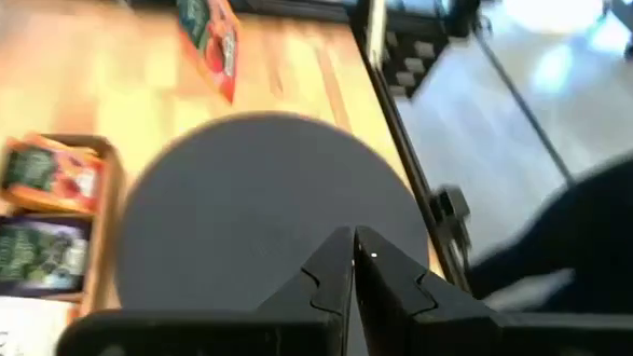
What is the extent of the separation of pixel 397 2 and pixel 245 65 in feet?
1.336

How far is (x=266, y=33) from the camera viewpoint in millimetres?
628

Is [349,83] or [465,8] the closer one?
[349,83]

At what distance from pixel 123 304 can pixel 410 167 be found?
0.416 m

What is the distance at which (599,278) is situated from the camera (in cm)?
77.9

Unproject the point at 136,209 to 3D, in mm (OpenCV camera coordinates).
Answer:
(-205, 36, 398)

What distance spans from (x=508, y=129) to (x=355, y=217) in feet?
6.282

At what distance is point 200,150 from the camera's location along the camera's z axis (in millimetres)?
461

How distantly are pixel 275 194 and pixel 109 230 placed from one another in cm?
19.0

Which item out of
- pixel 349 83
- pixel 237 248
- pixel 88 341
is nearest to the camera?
pixel 88 341

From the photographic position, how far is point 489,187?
5.682ft

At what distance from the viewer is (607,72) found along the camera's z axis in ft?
9.080

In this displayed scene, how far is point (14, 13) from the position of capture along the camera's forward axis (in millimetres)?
500

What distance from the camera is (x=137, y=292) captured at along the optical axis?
1.164 feet

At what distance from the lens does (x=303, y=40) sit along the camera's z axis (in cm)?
64.8

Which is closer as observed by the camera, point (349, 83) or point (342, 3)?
point (349, 83)

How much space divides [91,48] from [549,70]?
2.948 meters

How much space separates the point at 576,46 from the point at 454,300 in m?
3.730

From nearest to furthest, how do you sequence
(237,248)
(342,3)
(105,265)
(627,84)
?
(105,265)
(237,248)
(342,3)
(627,84)

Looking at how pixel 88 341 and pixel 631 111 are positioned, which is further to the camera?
pixel 631 111

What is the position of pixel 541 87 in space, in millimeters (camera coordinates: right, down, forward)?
(1556, -622, 2375)

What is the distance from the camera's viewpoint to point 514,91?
227.1 centimetres

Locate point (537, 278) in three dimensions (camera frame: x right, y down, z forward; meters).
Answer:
(0.585, 0.267, 0.910)
